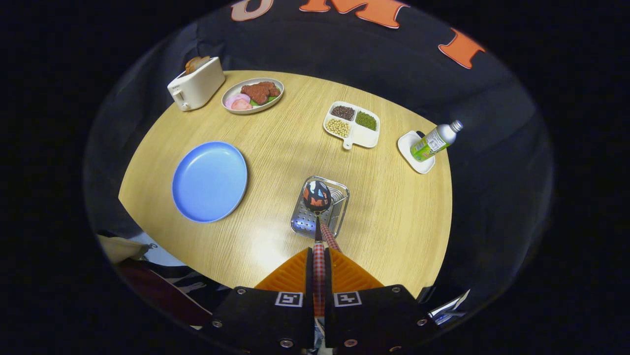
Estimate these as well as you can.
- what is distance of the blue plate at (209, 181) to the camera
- It's 30.5 cm away.
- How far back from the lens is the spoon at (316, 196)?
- It's roughly 20.6 cm from the lens.
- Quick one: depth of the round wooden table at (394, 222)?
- The camera is 33.7 cm from the round wooden table at (394, 222).
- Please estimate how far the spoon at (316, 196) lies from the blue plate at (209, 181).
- My estimate is 26.5 cm.
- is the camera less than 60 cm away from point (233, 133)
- yes
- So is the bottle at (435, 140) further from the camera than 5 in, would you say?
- yes
